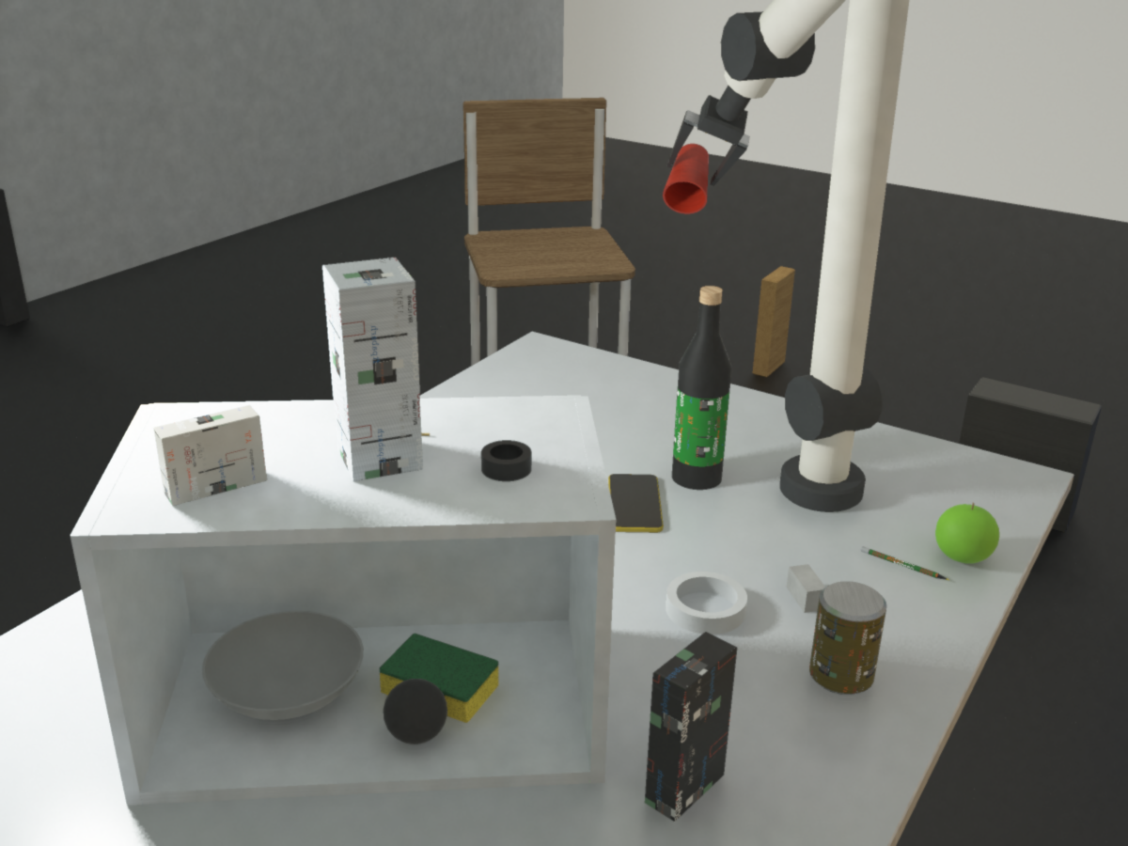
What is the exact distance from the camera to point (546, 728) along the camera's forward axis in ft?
4.09

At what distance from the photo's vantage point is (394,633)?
139.0 centimetres

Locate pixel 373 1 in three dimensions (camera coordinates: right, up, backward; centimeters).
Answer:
(-85.7, 189.7, -525.4)

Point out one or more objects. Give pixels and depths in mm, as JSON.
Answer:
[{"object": "cup", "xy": [688, 180], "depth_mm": 1856}, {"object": "ball", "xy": [415, 711], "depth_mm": 1186}]

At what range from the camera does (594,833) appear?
1.14 meters

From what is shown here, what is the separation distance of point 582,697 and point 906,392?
8.647 feet

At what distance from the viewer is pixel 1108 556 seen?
111.64 inches

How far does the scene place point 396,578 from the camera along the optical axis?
53.94 inches

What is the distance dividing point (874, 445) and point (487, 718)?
886 millimetres

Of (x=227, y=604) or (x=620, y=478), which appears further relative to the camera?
(x=620, y=478)

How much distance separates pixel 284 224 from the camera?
5063 mm

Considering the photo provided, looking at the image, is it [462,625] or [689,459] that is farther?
[689,459]

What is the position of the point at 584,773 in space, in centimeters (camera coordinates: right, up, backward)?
(2.1, -35.7, -119.1)

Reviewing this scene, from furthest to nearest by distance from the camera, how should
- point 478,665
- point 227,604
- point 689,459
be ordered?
1. point 689,459
2. point 227,604
3. point 478,665

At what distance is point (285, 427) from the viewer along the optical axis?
3.955ft

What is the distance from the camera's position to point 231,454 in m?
1.07

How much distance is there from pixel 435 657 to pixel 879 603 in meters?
0.50

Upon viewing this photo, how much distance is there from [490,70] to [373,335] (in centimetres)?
534.6
